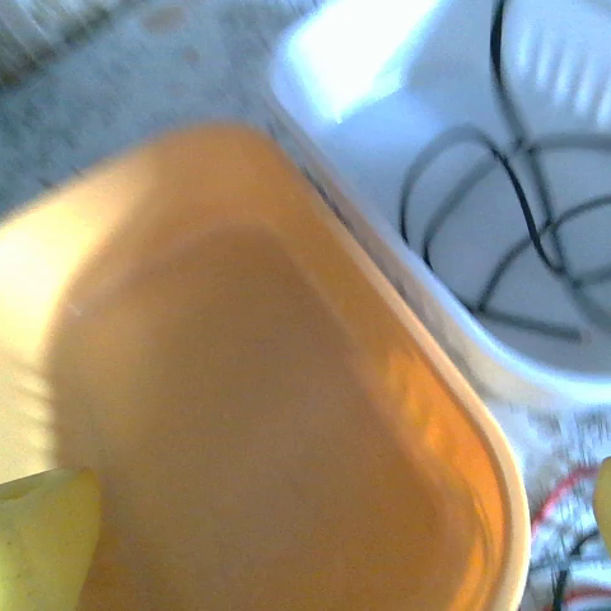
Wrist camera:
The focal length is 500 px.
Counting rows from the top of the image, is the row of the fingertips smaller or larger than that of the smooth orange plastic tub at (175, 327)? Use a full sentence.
The row number is larger for the fingertips.
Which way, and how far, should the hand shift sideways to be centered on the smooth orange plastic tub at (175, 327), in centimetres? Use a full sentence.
In the left-right direction, the smooth orange plastic tub at (175, 327) is displaced from the claw by 8.7 centimetres to the left.
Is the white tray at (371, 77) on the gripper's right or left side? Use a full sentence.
Relative to the end effector, the white tray at (371, 77) falls on the right.
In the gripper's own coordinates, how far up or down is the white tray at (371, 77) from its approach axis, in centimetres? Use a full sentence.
The up/down offset of the white tray at (371, 77) from the tool axis, in the gripper's own frame, is 6.6 centimetres up.
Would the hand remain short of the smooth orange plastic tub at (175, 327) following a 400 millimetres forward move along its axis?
no
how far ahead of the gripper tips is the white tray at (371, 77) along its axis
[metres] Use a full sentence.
The forward distance from the fingertips along the gripper's pointing direction to the white tray at (371, 77) is 0.265 metres.
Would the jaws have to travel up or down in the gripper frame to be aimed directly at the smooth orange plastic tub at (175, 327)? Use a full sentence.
For pointing at the smooth orange plastic tub at (175, 327), the required vertical shift in the gripper frame is down.
